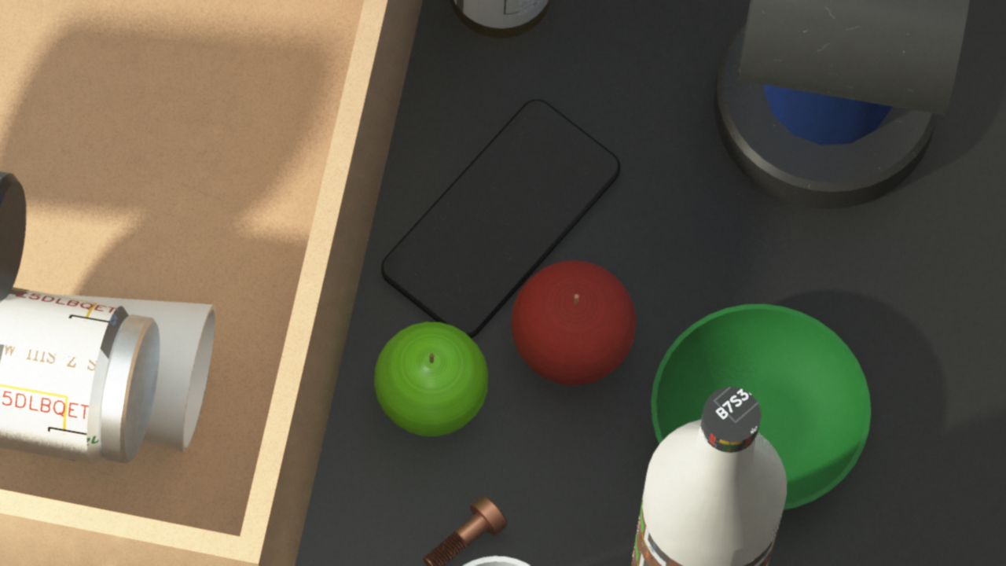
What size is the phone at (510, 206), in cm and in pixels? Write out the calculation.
Physical span ≈ 14.9 cm
Endpoints: (420, 308), (580, 129)
Span in the image = √((580 − 420)² + (308 − 129)²) = 240 px
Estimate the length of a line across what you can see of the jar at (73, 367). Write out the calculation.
Physical span ≈ 8.9 cm
Endpoints: (58, 458), (85, 300)
Span in the image = √((85 − 58)² + (458 − 300)²) = 160 px
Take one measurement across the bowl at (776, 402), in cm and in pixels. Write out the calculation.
Physical span ≈ 12.6 cm
Endpoints: (671, 346), (862, 448)
Span in the image = √((862 − 671)² + (448 − 346)²) = 217 px
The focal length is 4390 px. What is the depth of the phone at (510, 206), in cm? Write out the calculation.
Distance from the camera = focal length × physical span / span in the image = 4390 × 14.9 / 240 = 272.5 cm
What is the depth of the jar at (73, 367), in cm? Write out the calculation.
Distance from the camera = focal length × physical span / span in the image = 4390 × 8.9 / 160 = 244.2 cm
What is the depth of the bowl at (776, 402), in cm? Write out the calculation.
Distance from the camera = focal length × physical span / span in the image = 4390 × 12.6 / 217 = 254.9 cm
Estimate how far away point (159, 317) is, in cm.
250.4
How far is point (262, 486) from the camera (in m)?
2.32
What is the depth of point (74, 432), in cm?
241.4
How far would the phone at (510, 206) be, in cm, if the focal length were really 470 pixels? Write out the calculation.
Distance from the camera = focal length × physical span / span in the image = 470 × 14.9 / 240 = 29.2 cm
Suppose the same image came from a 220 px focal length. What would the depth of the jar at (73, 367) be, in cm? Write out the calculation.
Distance from the camera = focal length × physical span / span in the image = 220 × 8.9 / 160 = 12.2 cm
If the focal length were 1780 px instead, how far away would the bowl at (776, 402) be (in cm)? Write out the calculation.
Distance from the camera = focal length × physical span / span in the image = 1780 × 12.6 / 217 = 103.4 cm
